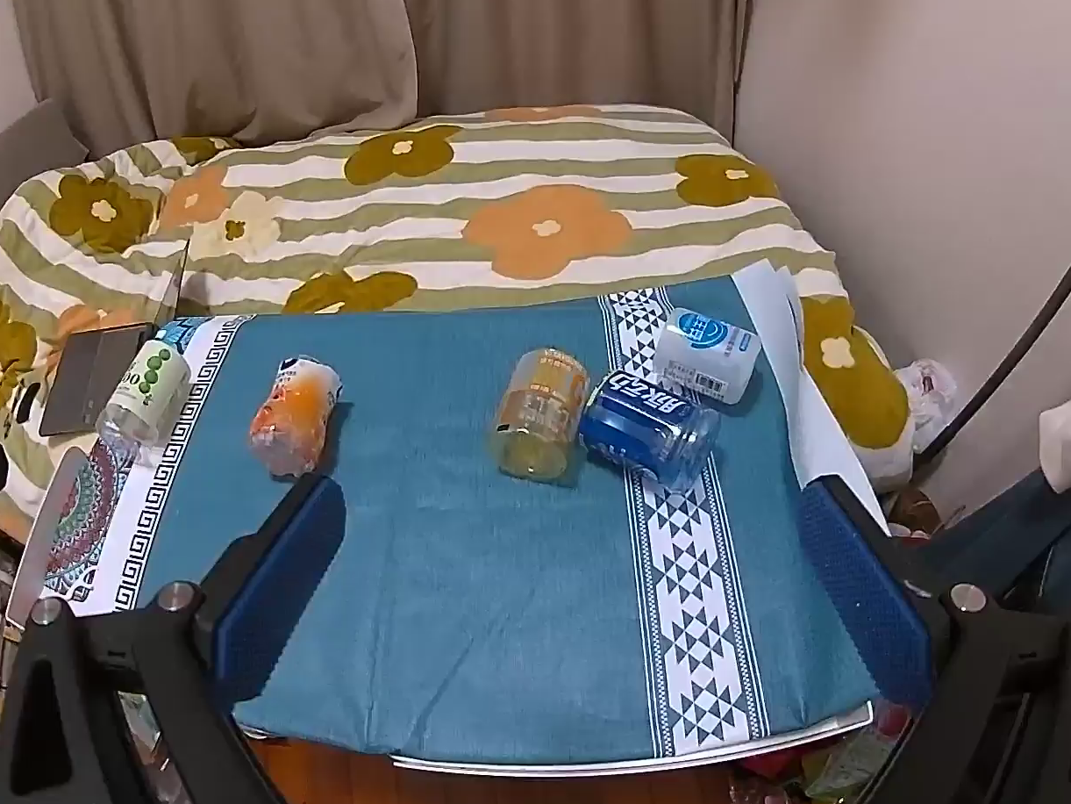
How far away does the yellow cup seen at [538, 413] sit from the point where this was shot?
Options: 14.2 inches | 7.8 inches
14.2 inches
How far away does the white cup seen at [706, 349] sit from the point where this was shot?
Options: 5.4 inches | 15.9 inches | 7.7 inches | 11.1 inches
15.9 inches
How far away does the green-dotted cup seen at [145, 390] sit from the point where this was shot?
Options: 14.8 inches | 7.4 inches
14.8 inches
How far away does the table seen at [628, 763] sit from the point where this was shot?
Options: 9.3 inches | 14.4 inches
9.3 inches
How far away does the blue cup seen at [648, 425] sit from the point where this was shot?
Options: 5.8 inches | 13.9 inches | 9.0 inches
13.9 inches
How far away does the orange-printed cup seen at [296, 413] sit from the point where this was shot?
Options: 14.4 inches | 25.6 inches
14.4 inches
